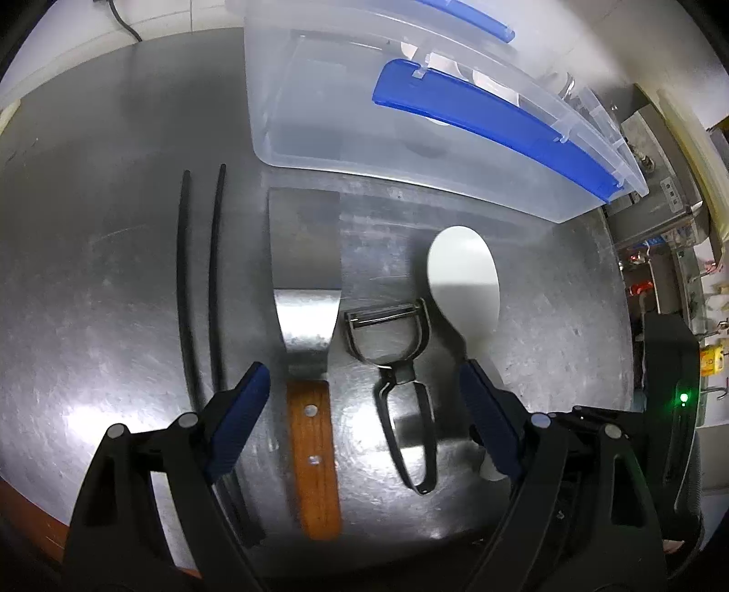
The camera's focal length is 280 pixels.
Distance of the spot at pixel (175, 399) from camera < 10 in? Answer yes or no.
yes

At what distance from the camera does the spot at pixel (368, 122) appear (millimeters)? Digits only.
146

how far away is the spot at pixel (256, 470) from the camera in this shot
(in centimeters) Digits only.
13.9

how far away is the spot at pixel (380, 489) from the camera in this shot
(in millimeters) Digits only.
157

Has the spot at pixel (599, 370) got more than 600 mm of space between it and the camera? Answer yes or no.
no

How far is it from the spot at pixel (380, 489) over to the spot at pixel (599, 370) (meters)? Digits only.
0.316

